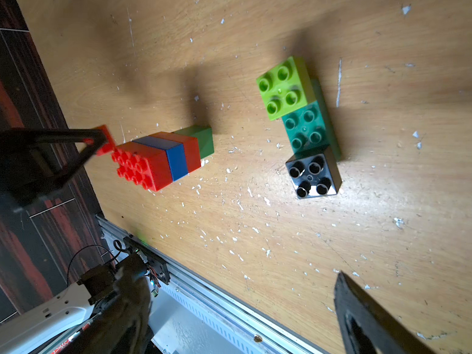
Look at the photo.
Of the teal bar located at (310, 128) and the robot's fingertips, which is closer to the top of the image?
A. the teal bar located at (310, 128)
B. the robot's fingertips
A
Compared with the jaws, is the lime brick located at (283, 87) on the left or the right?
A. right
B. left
A
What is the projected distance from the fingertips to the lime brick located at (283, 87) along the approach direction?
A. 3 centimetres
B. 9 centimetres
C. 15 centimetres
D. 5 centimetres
B
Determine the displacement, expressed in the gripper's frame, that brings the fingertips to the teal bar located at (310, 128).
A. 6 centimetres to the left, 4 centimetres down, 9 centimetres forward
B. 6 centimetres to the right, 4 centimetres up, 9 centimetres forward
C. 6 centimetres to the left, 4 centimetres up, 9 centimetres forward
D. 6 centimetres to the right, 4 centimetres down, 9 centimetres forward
B
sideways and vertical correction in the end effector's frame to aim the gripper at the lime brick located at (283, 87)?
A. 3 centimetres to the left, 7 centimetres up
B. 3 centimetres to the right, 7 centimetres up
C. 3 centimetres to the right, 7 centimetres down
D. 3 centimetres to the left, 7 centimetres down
B
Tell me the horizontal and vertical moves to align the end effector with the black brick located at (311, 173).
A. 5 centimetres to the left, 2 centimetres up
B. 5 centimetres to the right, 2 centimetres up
B
